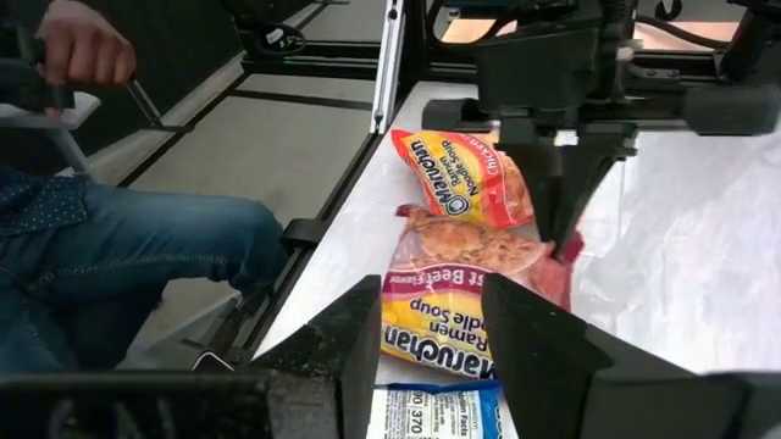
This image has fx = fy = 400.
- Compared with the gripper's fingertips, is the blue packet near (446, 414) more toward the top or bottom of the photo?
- bottom
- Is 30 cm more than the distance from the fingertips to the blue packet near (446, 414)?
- yep
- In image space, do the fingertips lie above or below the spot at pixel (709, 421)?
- above
